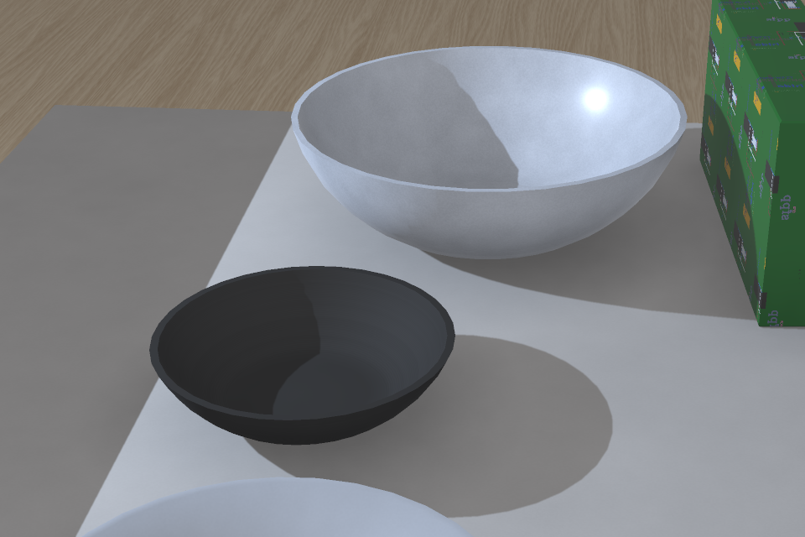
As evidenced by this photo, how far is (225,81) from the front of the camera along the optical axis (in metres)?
2.888

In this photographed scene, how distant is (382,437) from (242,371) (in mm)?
69

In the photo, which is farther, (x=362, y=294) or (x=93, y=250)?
(x=93, y=250)

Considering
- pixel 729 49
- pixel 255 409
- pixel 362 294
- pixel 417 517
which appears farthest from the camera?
pixel 729 49

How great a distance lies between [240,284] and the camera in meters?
0.587

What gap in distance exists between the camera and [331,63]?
9.746 feet

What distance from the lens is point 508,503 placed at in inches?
19.75

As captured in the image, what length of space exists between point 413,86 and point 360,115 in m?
0.036

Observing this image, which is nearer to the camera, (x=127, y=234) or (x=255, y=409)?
(x=255, y=409)

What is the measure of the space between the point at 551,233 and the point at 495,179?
4.57 inches

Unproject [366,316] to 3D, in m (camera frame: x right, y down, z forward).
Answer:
(-0.015, 0.019, 0.587)

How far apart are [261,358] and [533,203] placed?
127 millimetres

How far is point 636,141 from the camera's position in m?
0.702

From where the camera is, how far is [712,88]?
2.352 feet

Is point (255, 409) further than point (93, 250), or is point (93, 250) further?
point (93, 250)

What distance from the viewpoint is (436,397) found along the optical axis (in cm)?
56.2

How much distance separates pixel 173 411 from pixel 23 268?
148 millimetres

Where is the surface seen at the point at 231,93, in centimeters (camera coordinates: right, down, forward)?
(-32.9, -33.7, 282.9)

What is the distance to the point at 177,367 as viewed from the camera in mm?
549

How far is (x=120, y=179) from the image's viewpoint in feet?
2.464

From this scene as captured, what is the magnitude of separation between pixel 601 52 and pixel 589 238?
2376 millimetres

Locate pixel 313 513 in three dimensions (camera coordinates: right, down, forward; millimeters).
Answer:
(-29, 79, 473)

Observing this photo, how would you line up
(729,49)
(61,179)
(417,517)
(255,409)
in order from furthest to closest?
(61,179) > (729,49) > (255,409) > (417,517)
